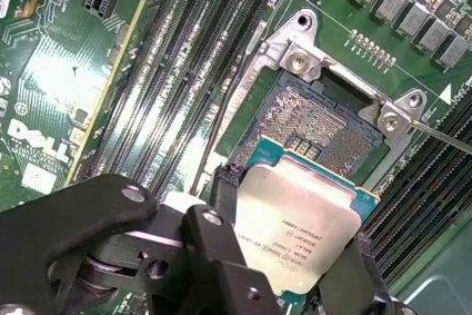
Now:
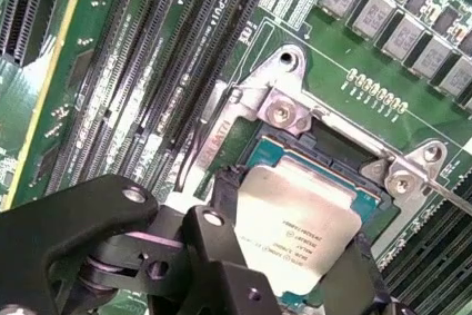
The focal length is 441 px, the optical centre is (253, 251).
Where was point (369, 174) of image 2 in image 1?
[365, 116]
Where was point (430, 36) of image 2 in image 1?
[412, 3]
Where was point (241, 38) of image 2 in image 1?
[269, 3]
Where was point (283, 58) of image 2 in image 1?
[300, 20]
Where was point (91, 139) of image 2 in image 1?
[148, 82]
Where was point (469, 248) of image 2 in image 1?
[445, 182]
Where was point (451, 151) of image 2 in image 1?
[430, 99]
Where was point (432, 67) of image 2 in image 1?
[413, 27]
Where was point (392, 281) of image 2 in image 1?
[383, 210]
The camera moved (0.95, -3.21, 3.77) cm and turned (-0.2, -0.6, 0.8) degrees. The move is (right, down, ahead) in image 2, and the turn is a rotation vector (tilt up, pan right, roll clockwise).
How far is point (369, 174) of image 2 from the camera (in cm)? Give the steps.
In image 1: (365, 116)
Lens distortion: small
Without the rotation = (365, 116) rotated by (0.2, 0.6, -0.8) degrees = (368, 112)
Disparity in y = 112 - 174 = -62 px
Pixels from centre = 112 - 251 = -139 px
Depth = (focal length * move down - pixels from centre * move ahead) / disparity = (441 * (-3.21) - (-139) * 3.77) / (-62) = (-1415.61 - (-524.03)) / (-62) = -891.58 / (-62) = 14.4 cm
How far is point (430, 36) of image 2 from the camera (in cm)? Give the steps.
In image 1: (412, 3)
Lens distortion: small
Without the rotation = (412, 3) rotated by (0.2, 0.6, -0.8) degrees = (414, -2)
Disparity in y = -2 - 36 = -38 px
Pixels from centre = -2 - 251 = -253 px
Depth = (focal length * move down - pixels from centre * move ahead) / disparity = (441 * (-3.21) - (-253) * 3.77) / (-38) = (-1415.61 - (-953.81)) / (-38) = -461.8 / (-38) = 12.2 cm
